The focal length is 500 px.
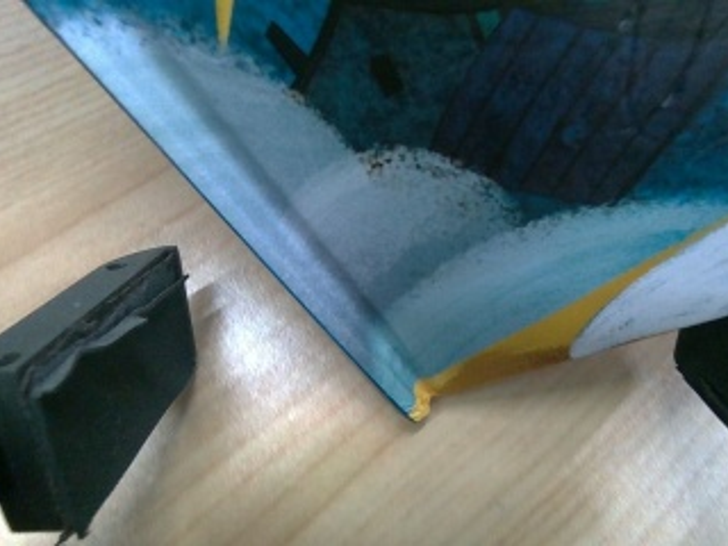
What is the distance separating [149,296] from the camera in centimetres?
7.7

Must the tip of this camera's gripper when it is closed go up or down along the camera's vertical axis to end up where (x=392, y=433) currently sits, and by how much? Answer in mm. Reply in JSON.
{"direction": "down", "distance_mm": 29}

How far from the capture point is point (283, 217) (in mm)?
84

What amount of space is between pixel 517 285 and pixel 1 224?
10.3 cm

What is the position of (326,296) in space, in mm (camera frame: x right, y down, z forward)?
(-7, 4, 89)

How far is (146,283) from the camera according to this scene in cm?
7.7

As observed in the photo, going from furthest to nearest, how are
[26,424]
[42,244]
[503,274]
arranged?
[42,244], [503,274], [26,424]

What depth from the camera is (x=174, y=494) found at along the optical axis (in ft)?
0.30

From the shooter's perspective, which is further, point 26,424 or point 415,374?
point 415,374

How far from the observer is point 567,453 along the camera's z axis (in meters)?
0.09

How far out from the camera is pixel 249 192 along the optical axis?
82 millimetres

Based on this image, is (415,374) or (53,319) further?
(415,374)

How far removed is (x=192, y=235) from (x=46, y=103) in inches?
1.84

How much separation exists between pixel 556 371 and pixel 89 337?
0.271 feet

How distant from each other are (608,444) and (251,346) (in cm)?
7.4

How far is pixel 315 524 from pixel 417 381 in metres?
0.03

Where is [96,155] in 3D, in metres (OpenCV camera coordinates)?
(-0.058, -0.025, 0.111)

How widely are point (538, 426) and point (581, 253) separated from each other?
0.135 feet

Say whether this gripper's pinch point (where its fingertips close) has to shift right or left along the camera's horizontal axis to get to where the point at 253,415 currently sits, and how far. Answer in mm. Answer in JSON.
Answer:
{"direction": "left", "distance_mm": 39}

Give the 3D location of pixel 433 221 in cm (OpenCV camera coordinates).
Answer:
(1.1, -0.8, 7.7)

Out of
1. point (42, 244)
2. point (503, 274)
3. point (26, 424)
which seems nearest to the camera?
point (26, 424)

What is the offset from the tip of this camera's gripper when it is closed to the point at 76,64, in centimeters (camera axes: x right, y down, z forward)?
(-8.5, -5.0, 0.8)

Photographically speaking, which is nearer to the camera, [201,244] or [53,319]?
[53,319]

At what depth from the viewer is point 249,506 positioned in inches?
3.55

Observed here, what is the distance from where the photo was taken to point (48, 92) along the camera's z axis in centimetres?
11.6

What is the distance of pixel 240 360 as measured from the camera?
9.8 centimetres

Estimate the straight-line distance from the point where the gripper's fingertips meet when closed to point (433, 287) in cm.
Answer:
2.7
